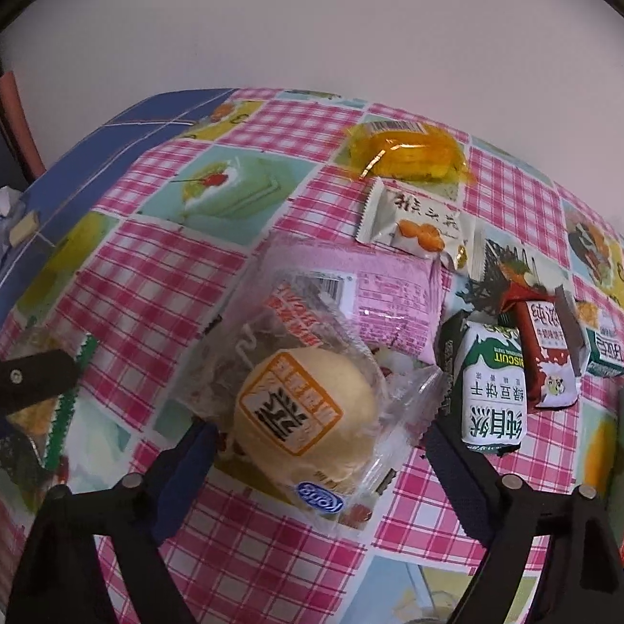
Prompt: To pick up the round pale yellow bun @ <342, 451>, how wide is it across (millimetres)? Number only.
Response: 49

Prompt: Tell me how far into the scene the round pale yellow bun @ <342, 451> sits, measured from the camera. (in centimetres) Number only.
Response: 9.3

